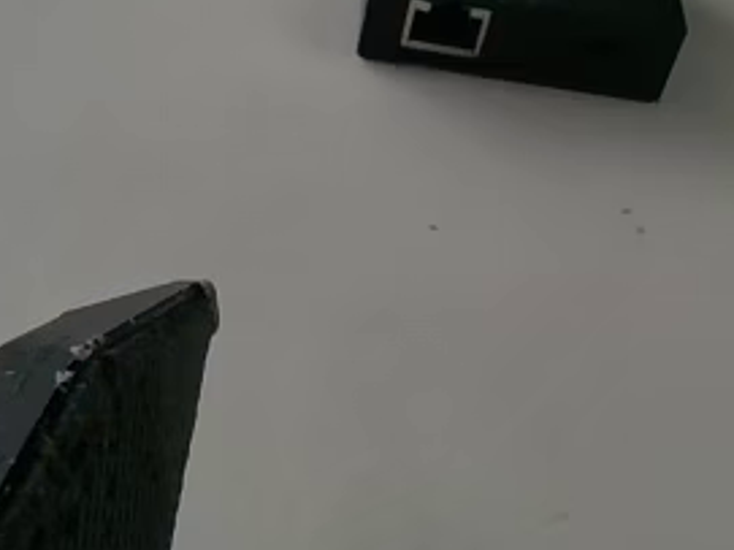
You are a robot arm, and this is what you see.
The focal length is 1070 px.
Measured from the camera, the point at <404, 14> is 19.0 centimetres away.
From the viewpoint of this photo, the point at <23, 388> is 7.5 centimetres away.
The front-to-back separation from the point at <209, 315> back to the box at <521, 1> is 7.8 centimetres.
